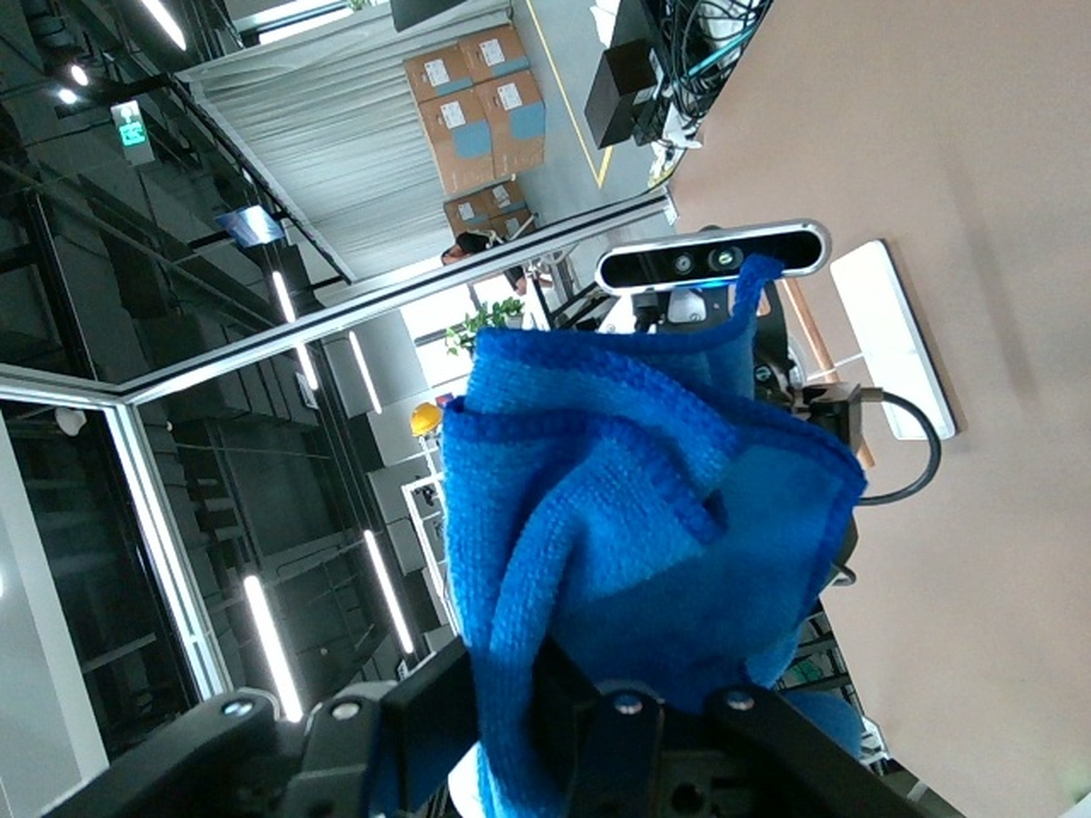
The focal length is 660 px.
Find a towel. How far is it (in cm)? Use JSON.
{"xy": [650, 518], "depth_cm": 12.4}
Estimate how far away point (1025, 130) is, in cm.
51.8
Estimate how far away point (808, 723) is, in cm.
9.8
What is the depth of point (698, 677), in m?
0.141
